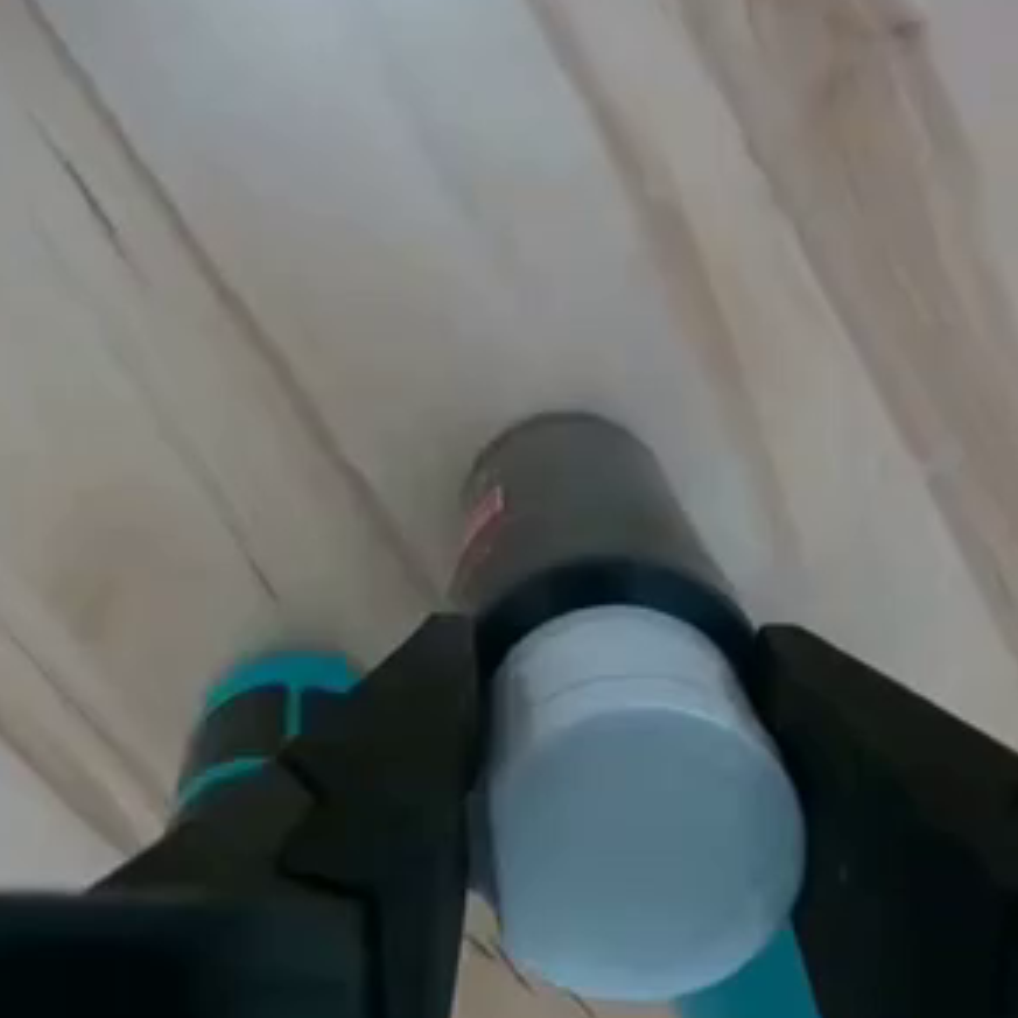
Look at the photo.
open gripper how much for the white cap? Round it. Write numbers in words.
two centimetres
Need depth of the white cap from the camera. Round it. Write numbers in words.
nine centimetres
